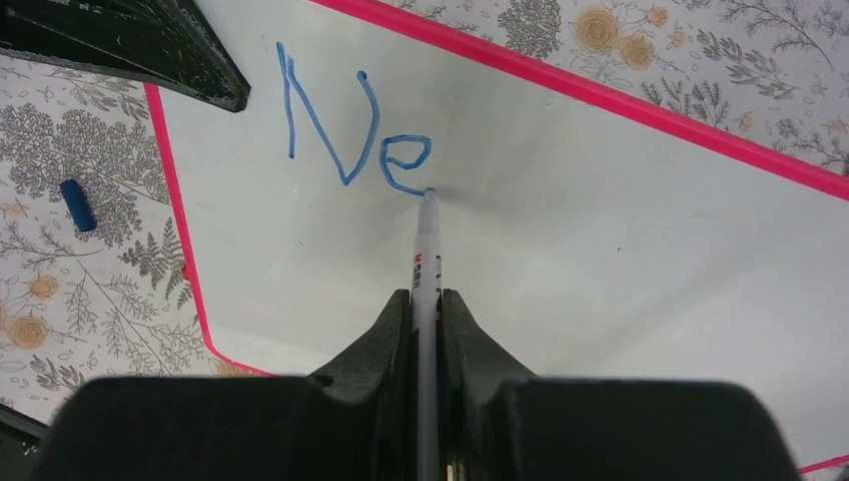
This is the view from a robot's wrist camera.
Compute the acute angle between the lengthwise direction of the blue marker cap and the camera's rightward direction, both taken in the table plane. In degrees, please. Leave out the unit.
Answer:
72
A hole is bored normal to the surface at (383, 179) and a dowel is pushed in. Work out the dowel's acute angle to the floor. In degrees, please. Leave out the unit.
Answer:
44
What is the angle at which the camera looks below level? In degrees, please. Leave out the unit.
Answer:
87
